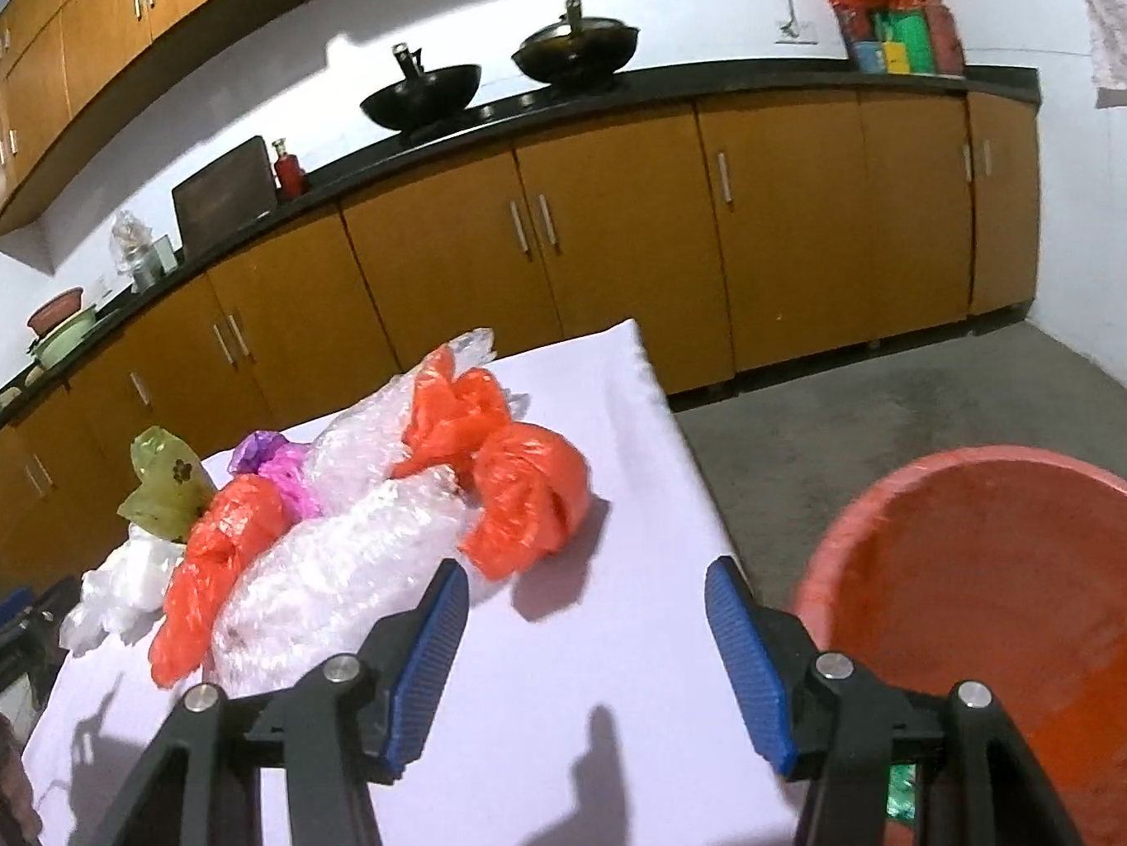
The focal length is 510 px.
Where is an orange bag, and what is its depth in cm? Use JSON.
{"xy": [523, 508], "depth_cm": 22.0}
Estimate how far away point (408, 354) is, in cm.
107.7
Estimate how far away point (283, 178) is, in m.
1.193
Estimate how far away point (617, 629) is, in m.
0.212
